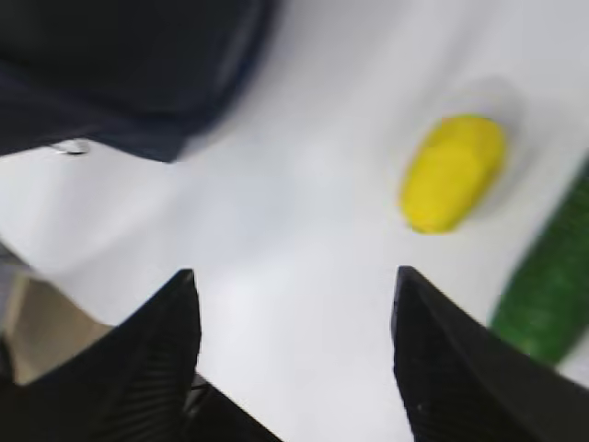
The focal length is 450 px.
Query: A gripper sweeps horizontally across the image from the right edge to the left edge. Which does it pass first, the lemon at (452, 172) or the cucumber at (550, 294)?
Result: the cucumber
Query: If a cloth were dragged sideways across the view toward the right, which would be the final one it met, the lemon at (452, 172) or the cucumber at (550, 294)?
Result: the cucumber
